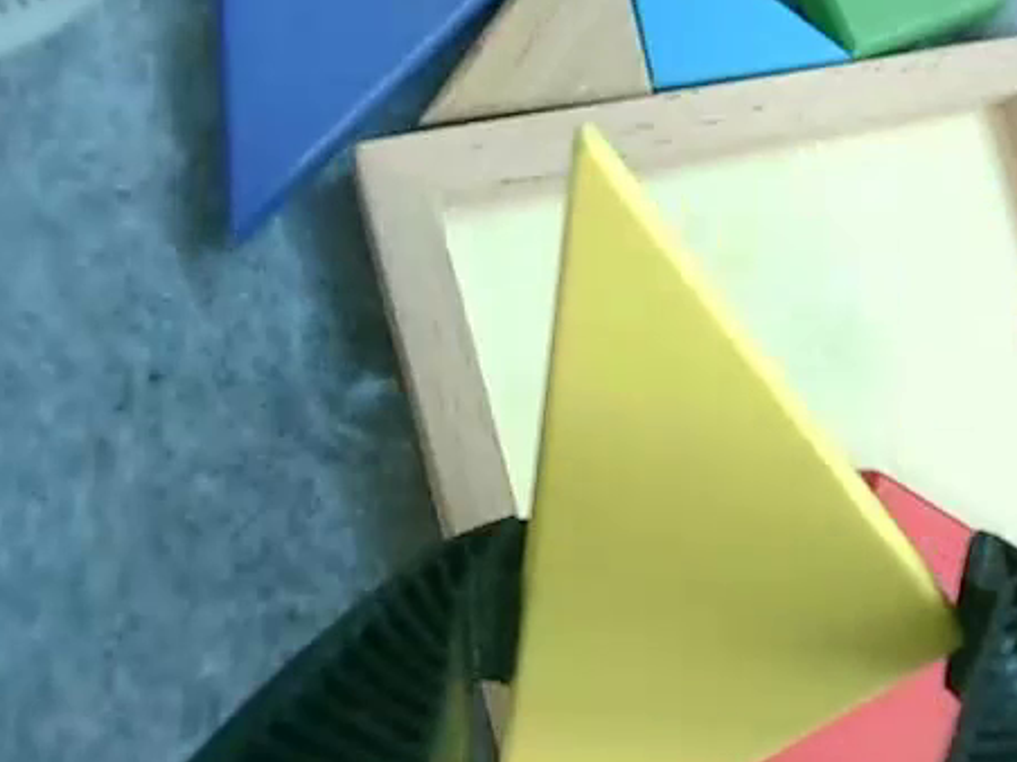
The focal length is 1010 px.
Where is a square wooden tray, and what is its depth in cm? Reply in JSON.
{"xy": [402, 314], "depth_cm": 13.0}
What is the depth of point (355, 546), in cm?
13.3
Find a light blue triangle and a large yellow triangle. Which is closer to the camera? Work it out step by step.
Light blue triangle: pixel (688, 5), depth ~ 15.0 cm
Large yellow triangle: pixel (677, 537), depth ~ 10.1 cm
Comparison: 10.1 < 15.0
Answer: large yellow triangle
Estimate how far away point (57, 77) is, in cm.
12.9
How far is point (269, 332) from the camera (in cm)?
13.3
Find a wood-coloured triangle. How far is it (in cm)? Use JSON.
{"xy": [553, 41], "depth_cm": 14.2}
